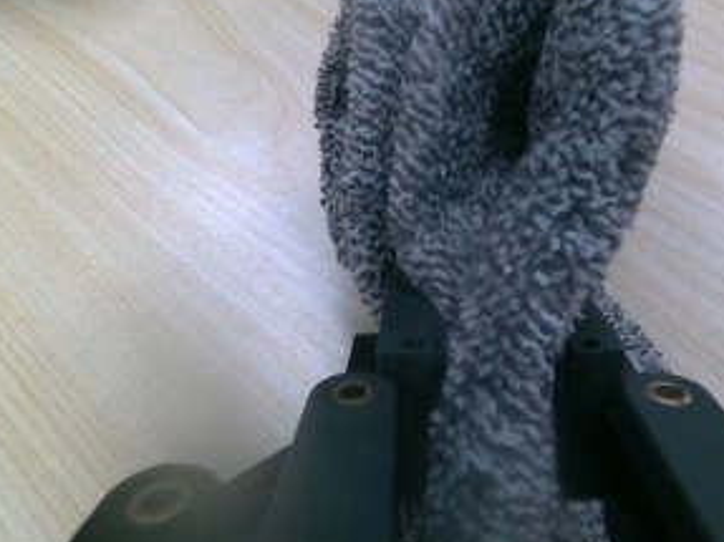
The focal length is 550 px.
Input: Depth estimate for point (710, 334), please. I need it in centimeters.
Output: 12.9
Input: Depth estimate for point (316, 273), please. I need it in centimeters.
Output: 14.2
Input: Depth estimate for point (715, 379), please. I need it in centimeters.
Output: 12.4
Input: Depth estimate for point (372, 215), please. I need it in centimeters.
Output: 10.0
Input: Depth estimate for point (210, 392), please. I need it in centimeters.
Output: 12.8
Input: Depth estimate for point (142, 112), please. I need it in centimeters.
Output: 17.0
